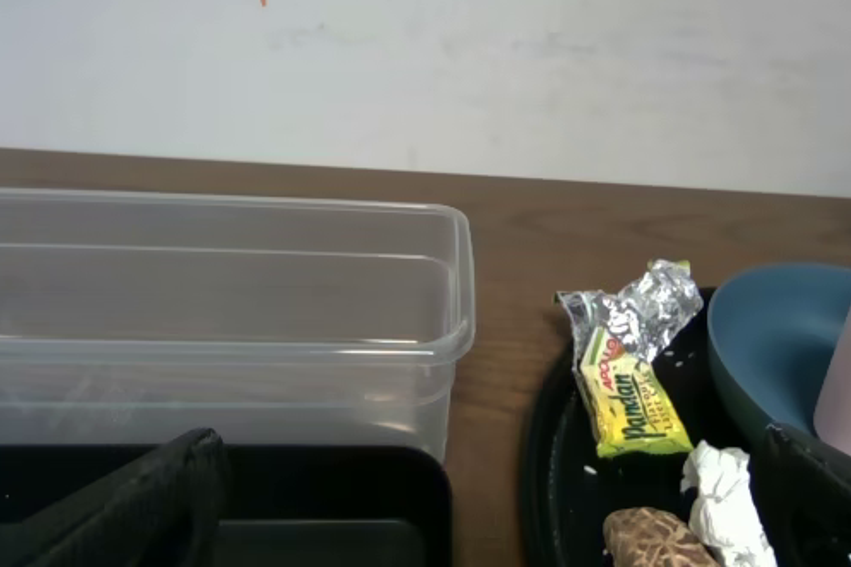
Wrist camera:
- If the picture stays fixed, which way must the frame move to put the round black tray at pixel 577,487 in the centre, left or right?
- right
- Does dragging the round black tray at pixel 577,487 rightward take it away from the middle of the image?
- yes
